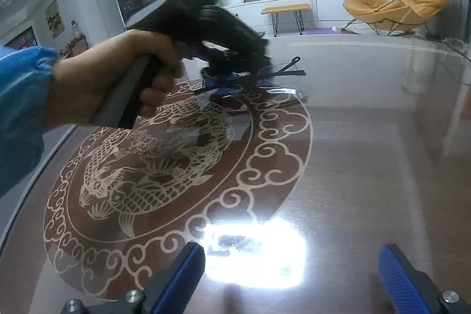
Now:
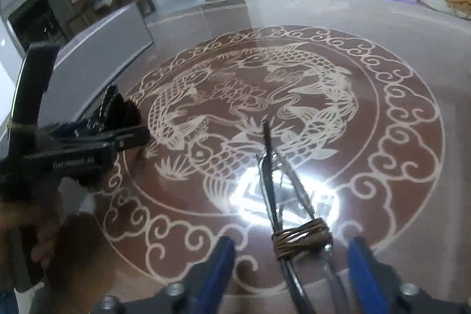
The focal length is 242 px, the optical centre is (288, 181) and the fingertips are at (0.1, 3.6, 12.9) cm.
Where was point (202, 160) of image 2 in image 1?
[118, 202]
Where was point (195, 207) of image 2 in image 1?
[112, 237]
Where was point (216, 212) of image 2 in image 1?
[126, 237]
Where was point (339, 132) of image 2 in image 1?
[215, 160]
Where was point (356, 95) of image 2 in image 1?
[234, 127]
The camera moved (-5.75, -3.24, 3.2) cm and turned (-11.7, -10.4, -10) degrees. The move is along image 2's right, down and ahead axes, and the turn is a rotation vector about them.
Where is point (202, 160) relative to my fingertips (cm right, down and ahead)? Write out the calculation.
Same point in image 1: (118, 202)
Lens distortion: significant, but it mostly cancels in the depth
With the camera's turn undone = (118, 202) rotated by (11.7, 10.4, 10) degrees = (178, 129)
Parallax in y = 129 − 160 = -31 px
Pixels from centre = 129 − 181 = -52 px
Depth = (focal length × move down − pixels from centre × move ahead) / parallax = (242 × (-3.24) − (-52) × 3.2) / (-31) = (-784.08 − (-166.4)) / (-31) = -617.68 / (-31) = 19.9 cm
Right of the camera ≈ -7.3 cm
Down from the camera ≈ -1.8 cm
Offset = (right, down, depth) − fingertips = (-7.3, -1.8, 19.9) − (0.1, 3.6, 12.9) = (-7.4, -5.4, 7.0) cm
Between the fingers? no
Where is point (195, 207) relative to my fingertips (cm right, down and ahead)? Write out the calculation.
Same point in image 1: (112, 237)
Lens distortion: too large to triangulate
Estimated depth ≈ 16.9 cm
Right of the camera ≈ -6.8 cm
Down from the camera ≈ 2.0 cm
Offset = (right, down, depth) − fingertips = (-6.8, 2.0, 16.9) − (0.1, 3.6, 12.9) = (-6.9, -1.6, 4.0) cm
Between the fingers? no
